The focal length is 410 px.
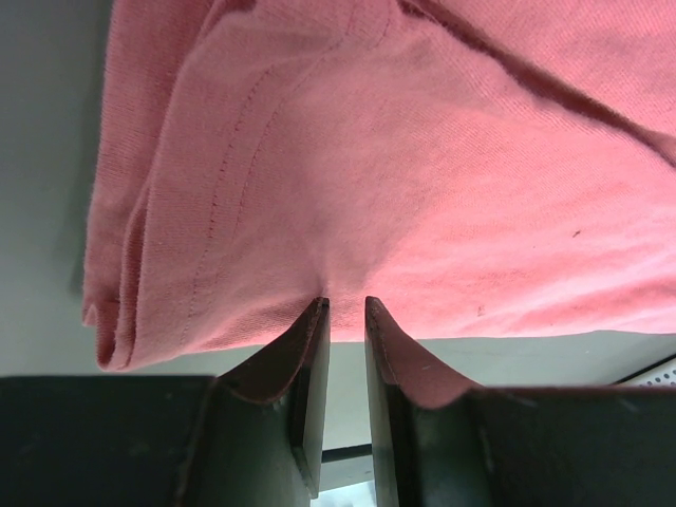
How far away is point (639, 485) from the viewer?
29 millimetres

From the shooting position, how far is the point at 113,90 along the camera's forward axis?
0.07m

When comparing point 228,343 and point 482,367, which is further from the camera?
point 482,367

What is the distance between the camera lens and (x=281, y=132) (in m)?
0.09

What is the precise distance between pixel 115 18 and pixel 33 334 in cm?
10.8

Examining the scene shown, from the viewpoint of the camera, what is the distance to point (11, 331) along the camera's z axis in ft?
0.40

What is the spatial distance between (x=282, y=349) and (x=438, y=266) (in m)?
0.08

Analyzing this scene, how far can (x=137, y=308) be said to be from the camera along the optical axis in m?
0.10

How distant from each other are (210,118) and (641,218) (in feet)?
0.54

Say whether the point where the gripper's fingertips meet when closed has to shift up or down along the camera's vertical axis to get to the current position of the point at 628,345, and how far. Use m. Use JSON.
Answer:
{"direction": "down", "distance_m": 0.071}

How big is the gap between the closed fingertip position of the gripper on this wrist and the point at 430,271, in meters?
0.04

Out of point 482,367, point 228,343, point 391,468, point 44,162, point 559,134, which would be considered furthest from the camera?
point 482,367

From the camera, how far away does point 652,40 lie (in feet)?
0.30

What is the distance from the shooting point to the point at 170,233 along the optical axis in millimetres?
89

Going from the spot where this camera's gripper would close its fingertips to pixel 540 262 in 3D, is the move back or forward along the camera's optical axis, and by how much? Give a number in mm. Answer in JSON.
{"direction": "forward", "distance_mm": 21}

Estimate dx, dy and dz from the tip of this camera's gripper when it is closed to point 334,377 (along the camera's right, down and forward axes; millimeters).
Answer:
(-6, 52, 87)

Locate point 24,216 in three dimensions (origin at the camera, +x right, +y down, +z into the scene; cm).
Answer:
(-7.2, -0.9, 9.2)

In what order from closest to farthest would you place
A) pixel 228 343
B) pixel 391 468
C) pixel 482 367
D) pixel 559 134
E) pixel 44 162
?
pixel 391 468
pixel 44 162
pixel 559 134
pixel 228 343
pixel 482 367

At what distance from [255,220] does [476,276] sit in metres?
0.10

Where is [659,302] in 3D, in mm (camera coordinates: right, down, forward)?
(193, 30, 249)

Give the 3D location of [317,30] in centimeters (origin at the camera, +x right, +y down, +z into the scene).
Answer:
(-0.4, -3.7, 6.7)

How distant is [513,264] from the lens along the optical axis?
0.550 feet

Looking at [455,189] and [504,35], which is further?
[455,189]

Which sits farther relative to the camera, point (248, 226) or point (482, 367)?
point (482, 367)

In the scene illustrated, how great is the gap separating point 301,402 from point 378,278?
0.09 m

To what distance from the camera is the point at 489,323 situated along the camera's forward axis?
20.6 cm

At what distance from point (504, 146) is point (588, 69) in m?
0.02
